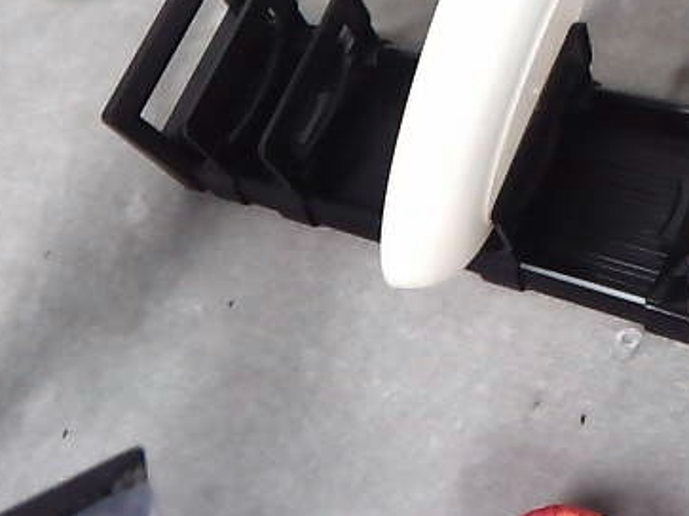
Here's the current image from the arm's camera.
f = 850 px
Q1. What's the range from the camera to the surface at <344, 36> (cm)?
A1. ~48.5 centimetres

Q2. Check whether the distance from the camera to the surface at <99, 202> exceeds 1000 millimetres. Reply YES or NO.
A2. NO

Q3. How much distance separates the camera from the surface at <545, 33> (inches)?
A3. ~12.0 inches

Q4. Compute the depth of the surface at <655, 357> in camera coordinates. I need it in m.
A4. ~0.392 metres

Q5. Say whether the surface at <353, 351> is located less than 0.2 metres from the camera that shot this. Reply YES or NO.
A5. NO

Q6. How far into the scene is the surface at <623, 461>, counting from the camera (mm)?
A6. ~379 millimetres

